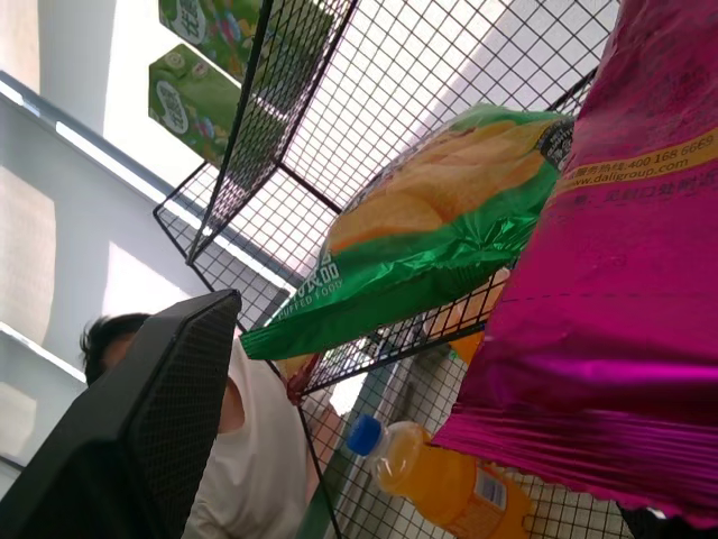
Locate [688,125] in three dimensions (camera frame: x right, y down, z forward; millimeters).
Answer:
(66, -28, 88)

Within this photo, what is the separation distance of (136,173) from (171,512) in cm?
119.0

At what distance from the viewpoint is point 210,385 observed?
84mm

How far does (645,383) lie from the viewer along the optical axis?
6.6cm

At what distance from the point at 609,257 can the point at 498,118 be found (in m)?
0.10

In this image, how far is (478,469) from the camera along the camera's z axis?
0.33 metres

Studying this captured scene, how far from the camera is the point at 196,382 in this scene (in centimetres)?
7.6

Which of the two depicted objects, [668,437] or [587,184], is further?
[587,184]

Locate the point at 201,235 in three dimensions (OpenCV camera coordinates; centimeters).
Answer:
(-12.2, -2.6, 35.2)

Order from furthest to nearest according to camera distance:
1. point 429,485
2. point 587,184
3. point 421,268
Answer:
point 429,485 > point 421,268 > point 587,184

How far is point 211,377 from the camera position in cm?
8.4

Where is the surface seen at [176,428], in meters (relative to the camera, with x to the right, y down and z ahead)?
(-0.028, 0.025, 0.069)

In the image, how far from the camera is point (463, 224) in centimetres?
14.1

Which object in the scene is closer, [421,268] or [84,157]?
[421,268]

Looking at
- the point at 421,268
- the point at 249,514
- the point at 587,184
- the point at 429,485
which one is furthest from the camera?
the point at 249,514

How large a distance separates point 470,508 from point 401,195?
27.0cm

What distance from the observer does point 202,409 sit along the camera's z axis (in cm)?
8.0

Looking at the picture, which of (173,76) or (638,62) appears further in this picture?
(173,76)

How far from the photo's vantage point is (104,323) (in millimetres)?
748

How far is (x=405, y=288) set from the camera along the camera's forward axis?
14.6 cm

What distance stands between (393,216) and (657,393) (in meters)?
0.10

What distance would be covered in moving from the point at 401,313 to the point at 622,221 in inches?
3.19

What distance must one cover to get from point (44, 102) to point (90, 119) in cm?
12.9
